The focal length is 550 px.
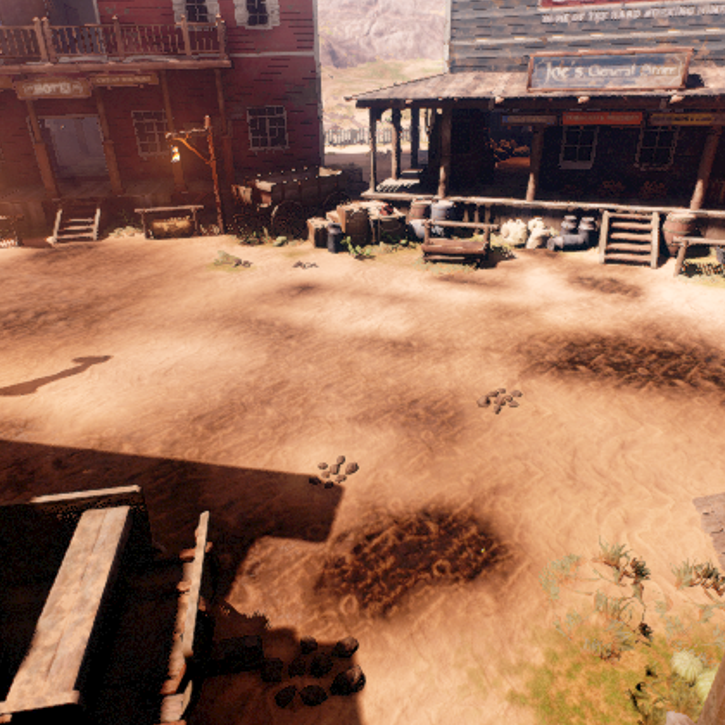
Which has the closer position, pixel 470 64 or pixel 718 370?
pixel 718 370

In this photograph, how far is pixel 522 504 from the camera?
6365 mm

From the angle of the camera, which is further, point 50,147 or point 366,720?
point 50,147

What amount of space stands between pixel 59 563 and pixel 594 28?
16.7 metres

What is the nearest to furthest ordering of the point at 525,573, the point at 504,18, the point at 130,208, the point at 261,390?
1. the point at 525,573
2. the point at 261,390
3. the point at 504,18
4. the point at 130,208

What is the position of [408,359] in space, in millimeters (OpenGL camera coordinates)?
(772, 70, -9428)

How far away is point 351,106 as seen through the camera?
128ft

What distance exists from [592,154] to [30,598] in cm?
1650

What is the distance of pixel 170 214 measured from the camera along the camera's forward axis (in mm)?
18044

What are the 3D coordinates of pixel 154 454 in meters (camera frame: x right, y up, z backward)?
(-2.74, -1.19, -7.31)

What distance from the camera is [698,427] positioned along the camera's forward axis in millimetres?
7585

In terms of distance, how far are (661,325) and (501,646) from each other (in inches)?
305

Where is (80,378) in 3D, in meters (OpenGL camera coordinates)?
(-4.66, -0.25, -9.07)

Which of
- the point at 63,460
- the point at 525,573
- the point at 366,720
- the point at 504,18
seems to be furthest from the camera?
the point at 504,18

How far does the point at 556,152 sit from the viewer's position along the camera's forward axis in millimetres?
15929

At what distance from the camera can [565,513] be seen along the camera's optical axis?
246 inches

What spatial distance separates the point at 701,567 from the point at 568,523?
123 centimetres

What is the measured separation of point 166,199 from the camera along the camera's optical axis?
17.8 meters

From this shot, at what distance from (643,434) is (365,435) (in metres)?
3.71

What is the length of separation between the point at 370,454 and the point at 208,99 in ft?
55.5

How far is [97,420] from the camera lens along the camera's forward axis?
26.3 feet

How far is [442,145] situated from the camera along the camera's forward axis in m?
15.2

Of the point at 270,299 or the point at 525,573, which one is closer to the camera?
the point at 525,573
